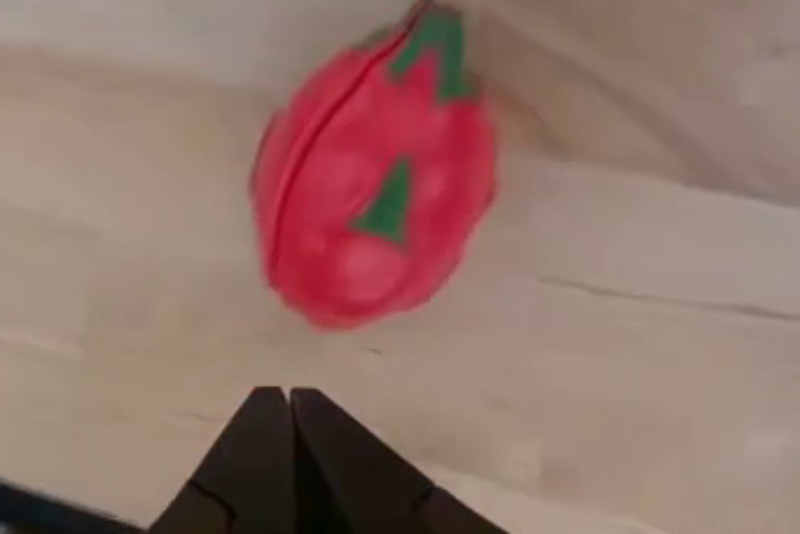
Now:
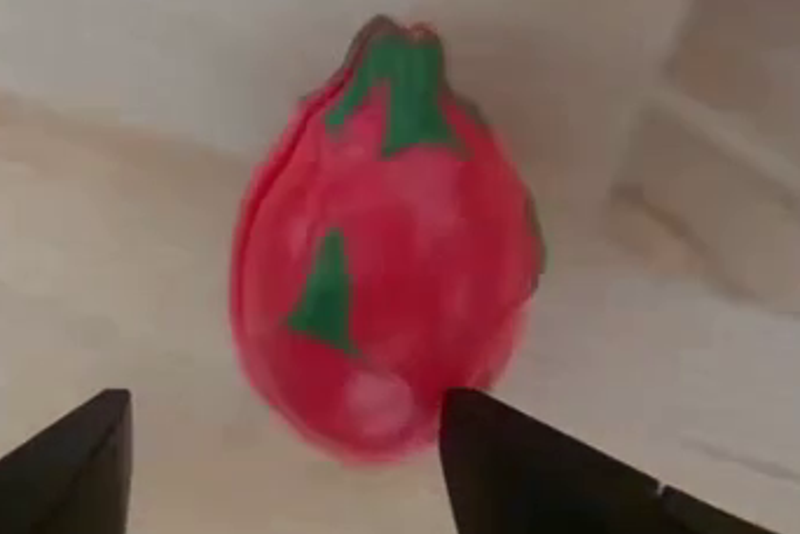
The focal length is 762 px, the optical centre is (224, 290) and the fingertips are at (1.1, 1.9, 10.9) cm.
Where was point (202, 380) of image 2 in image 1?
[197, 277]
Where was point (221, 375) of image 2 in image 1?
[216, 272]
